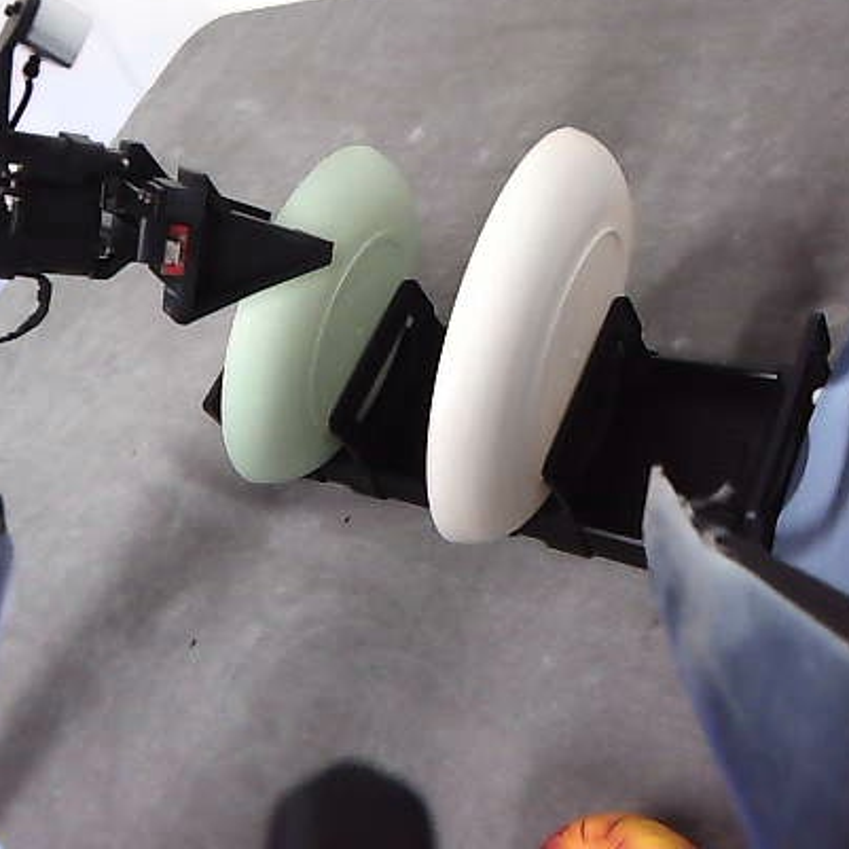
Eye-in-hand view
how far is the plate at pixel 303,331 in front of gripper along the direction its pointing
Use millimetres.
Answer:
About 322 millimetres along the axis.
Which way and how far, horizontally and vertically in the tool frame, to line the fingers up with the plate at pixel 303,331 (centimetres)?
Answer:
The in-plane displacement from the gripper axis to the plate at pixel 303,331 amounts to 1.5 centimetres left and 9.4 centimetres down.
